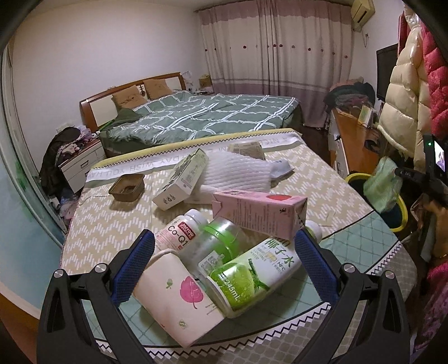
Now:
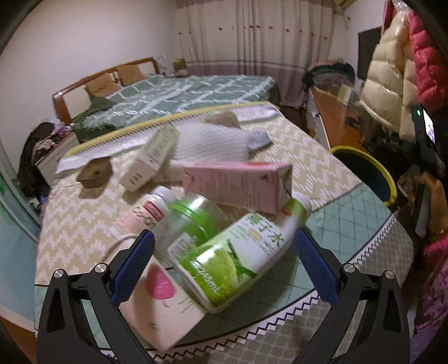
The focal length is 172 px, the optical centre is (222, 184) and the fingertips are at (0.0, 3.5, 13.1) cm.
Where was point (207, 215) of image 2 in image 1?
[233, 237]
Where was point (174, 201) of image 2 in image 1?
[204, 223]
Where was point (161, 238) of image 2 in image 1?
[193, 255]
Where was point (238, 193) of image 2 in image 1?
[260, 221]
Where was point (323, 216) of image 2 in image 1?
[332, 242]
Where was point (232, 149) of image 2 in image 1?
[256, 179]
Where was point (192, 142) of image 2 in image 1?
[220, 169]
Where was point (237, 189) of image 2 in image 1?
[259, 218]
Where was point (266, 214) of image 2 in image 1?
[282, 240]
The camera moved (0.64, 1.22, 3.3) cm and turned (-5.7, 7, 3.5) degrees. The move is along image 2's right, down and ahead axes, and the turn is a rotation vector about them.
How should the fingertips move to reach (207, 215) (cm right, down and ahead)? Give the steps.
In image 1: (233, 237)
Lens distortion: small
With the camera's turn undone = (233, 237) rotated by (5.7, -7, -3.5) degrees = (215, 219)
Shift in x = 215 − 207 = 8 px, too small to triangulate
Depth by eye ≈ 16.0 cm
Right of the camera = (x − centre x) × depth ÷ focal length = (207 − 222) × 16.0 ÷ 172 = -1.4 cm
Down from the camera = (y − centre y) × depth ÷ focal length = (215 − 184) × 16.0 ÷ 172 = 2.9 cm
From the fingertips = (right, down, depth) − fingertips = (-1.4, 2.9, 16.0) − (0.0, 3.5, 13.1) = (-1.4, -0.6, 2.9) cm
Between the fingers? no
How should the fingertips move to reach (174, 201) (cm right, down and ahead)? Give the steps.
In image 1: (204, 223)
Lens distortion: too large to triangulate
Depth by eye ≈ 18.7 cm
Right of the camera ≈ -5.4 cm
Down from the camera ≈ 1.9 cm
From the fingertips = (right, down, depth) − fingertips = (-5.4, 1.9, 18.7) − (0.0, 3.5, 13.1) = (-5.4, -1.6, 5.6) cm
Between the fingers? no
